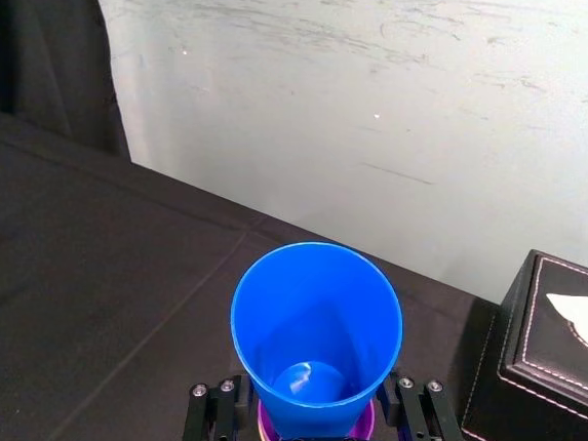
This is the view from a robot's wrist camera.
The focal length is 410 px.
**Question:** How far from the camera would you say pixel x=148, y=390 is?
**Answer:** 12.6 inches

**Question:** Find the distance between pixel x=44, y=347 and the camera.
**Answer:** 13.6 inches

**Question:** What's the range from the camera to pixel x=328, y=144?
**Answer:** 28.3 inches

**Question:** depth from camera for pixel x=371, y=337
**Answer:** 6.8 inches

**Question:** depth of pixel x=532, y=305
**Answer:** 11.0 inches

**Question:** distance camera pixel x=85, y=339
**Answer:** 13.9 inches

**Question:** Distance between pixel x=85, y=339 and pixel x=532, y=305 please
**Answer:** 14.2 inches

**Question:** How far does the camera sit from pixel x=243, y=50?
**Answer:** 27.9 inches

